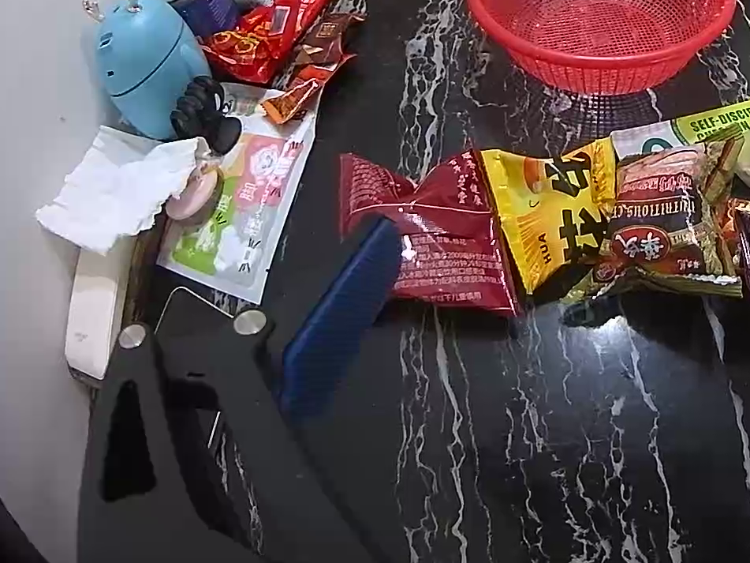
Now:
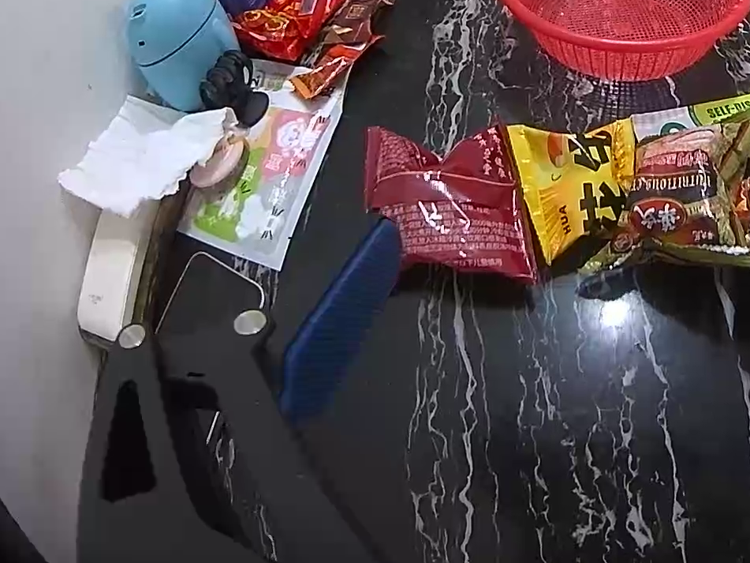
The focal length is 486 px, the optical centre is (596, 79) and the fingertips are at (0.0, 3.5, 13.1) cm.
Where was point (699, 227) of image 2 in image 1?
[684, 256]
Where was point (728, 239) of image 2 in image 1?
[714, 268]
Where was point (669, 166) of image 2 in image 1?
[651, 191]
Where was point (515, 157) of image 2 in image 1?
[491, 183]
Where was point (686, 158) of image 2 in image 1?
[669, 182]
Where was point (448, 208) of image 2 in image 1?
[423, 241]
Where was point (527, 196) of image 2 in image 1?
[505, 224]
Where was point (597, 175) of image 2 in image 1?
[576, 201]
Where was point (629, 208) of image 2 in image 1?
[611, 236]
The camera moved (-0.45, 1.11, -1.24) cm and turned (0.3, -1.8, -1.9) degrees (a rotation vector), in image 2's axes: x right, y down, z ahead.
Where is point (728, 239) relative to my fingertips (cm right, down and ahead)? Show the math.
Same point in image 1: (714, 268)
Lens distortion: too large to triangulate
Estimated depth ~ 19.1 cm
Right of the camera ~ 5.5 cm
Down from the camera ~ 6.7 cm
From the fingertips = (right, down, depth) - fingertips = (5.5, 6.7, 19.1) - (0.0, 3.5, 13.1) = (5.5, 3.2, 6.0) cm
Between the fingers? no
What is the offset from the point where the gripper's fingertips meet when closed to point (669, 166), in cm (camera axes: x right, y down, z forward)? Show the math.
Same point in image 1: (651, 191)
Lens distortion: small
Corrected for the turn = (651, 191) rotated by (-0.3, 1.8, 1.9) degrees = (663, 196)
Shift in y = 196 - 166 = 30 px
Pixels from centre = 196 - 79 = 117 px
Depth = (focal length * move down - pixels from centre * move ahead) / shift = (486 * 1.11 - 117 * (-1.24)) / 30 = (539.46 - (-145.08)) / 30 = 684.54 / 30 = 22.8 cm
Right of the camera = (x - centre x) * depth / focal length = (669 - 596) * 22.8 / 486 = 3.4 cm
Down from the camera = (y - centre y) * depth / focal length = (166 - 79) * 22.8 / 486 = 4.1 cm
From the fingertips = (right, down, depth) - fingertips = (3.4, 4.1, 22.8) - (0.0, 3.5, 13.1) = (3.4, 0.6, 9.7) cm
Between the fingers? no
